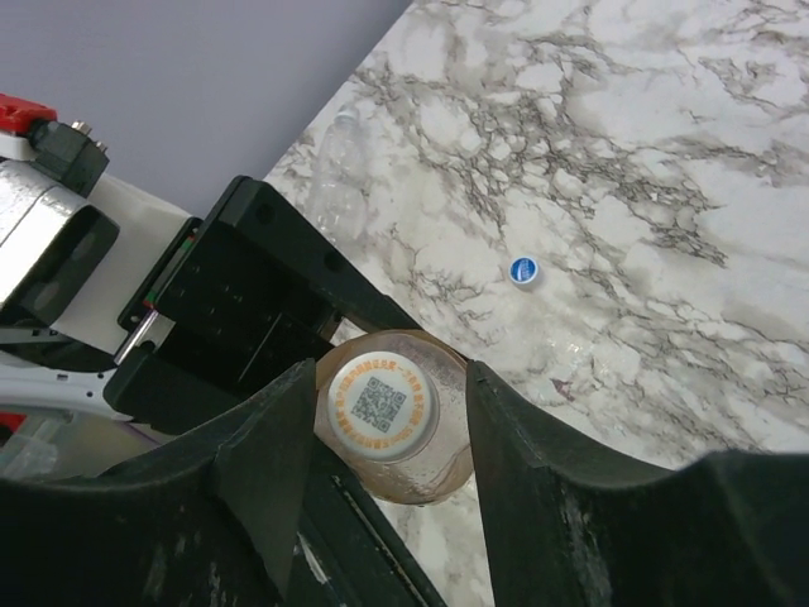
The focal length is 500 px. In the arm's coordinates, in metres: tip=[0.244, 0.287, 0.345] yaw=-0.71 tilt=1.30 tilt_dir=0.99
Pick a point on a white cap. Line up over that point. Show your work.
White cap: pixel (379, 402)
Spot straight below the gripper: (388, 372)
Gap right in the image ≈ 0.003 m
Gap up in the image ≈ -0.012 m
Image right, in the arm's axes = (cos(yaw), sin(yaw)) = (cos(-0.71), sin(-0.71)) = (0.758, -0.652)
Image up, in the arm's axes = (-sin(yaw), cos(yaw)) = (0.652, 0.758)
Move = gap right × image right + gap up × image up = 0.003 × (0.758, -0.652) + (-0.012) × (0.652, 0.758) = (-0.006, -0.011) m
Target = tip + move = (0.244, 0.287) + (-0.006, -0.011) = (0.238, 0.276) m
Distance to move = √((-0.006)² + (-0.011)²) = 0.013 m
Lined up to begin with (within 0.02 m)? 0.013 < 0.02, so yes
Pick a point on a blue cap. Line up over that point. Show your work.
Blue cap: pixel (525, 268)
Spot straight below the gripper: (388, 372)
Gap right in the image ≈ -0.019 m, ignoring height (the point only appears right of the landing spot because of the viewpoint)
Gap up in the image ≈ 0.182 m
Image right, in the arm's axes = (cos(yaw), sin(yaw)) = (cos(-0.71), sin(-0.71)) = (0.758, -0.652)
Image up, in the arm's axes = (-sin(yaw), cos(yaw)) = (0.652, 0.758)
Move = gap right × image right + gap up × image up = -0.019 × (0.758, -0.652) + 0.182 × (0.652, 0.758) = (0.104, 0.150) m
Target = tip + move = (0.244, 0.287) + (0.104, 0.150) = (0.348, 0.437) m
Distance to move = √(0.104² + 0.150²) = 0.183 m
Lined up to begin with (within 0.02 m)? 0.183 ≥ 0.02, so no
